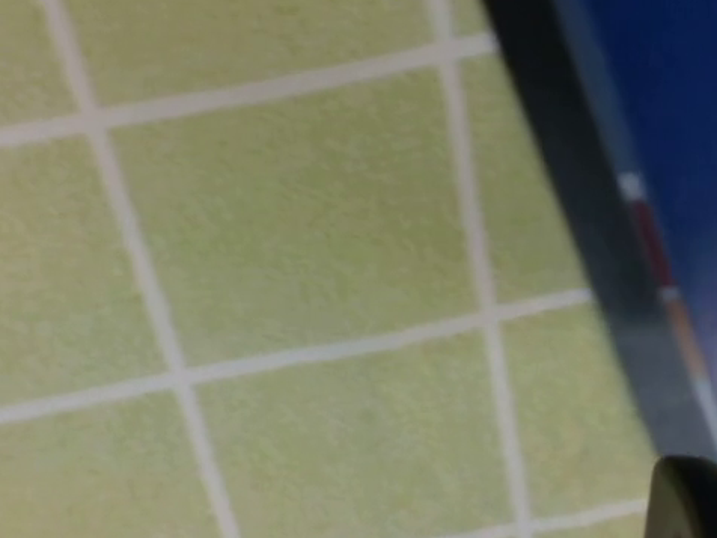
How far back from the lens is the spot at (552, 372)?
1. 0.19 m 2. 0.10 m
1.
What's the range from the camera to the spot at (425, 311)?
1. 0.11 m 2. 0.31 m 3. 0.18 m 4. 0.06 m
3.
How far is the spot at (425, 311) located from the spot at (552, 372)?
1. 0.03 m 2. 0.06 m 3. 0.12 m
1.
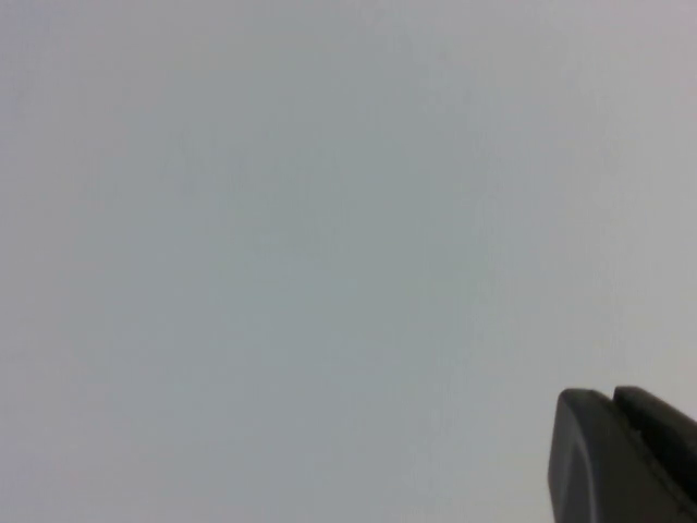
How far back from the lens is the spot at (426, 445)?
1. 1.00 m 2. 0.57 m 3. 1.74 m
2.
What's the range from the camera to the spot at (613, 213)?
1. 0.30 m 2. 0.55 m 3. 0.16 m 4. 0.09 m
2.
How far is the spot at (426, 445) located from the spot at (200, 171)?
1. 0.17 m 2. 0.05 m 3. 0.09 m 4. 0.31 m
4.
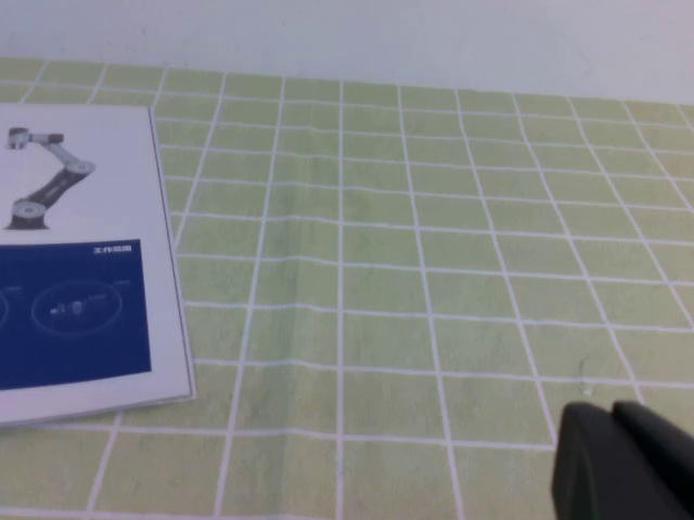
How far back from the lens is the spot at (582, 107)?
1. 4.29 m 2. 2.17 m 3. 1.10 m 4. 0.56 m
4.
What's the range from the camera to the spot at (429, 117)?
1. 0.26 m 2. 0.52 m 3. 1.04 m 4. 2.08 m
2.
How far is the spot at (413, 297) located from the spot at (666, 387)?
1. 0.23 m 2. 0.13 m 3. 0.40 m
2.
